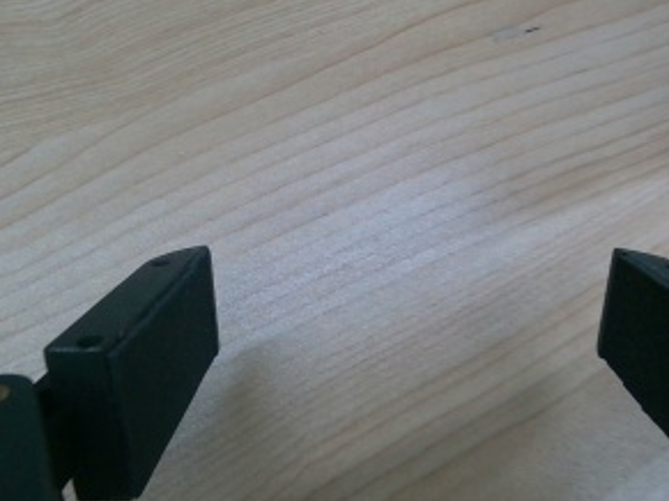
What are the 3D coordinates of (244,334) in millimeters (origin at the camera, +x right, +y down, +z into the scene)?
(-21, 19, 118)

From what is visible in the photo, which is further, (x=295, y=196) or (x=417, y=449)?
(x=295, y=196)

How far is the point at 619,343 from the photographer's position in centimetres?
8.5

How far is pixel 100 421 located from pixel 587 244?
11.6 centimetres

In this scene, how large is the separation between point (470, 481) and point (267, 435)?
4.4 cm

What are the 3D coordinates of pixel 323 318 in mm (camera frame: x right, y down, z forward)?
(-3, 16, 119)

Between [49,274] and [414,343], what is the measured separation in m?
0.089

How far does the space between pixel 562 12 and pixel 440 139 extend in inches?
2.78

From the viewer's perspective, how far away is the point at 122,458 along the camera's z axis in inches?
2.59

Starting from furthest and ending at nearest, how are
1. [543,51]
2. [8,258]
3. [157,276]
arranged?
[543,51], [8,258], [157,276]

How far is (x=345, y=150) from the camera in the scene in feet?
0.457

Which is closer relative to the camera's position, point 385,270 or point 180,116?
point 385,270

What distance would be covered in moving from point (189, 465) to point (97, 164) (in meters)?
0.082

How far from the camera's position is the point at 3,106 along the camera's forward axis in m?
0.146

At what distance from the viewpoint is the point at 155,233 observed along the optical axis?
0.129m

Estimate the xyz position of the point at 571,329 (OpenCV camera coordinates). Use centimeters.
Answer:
(5.7, 1.9, 11.6)

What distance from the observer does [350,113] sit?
14.5cm

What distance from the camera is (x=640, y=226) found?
0.420ft

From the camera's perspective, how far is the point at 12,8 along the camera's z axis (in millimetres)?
163

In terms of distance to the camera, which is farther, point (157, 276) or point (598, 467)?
point (598, 467)

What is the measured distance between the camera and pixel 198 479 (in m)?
0.105

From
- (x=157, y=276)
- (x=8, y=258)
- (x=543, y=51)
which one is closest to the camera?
(x=157, y=276)

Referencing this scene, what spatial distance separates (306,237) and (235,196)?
0.023 meters
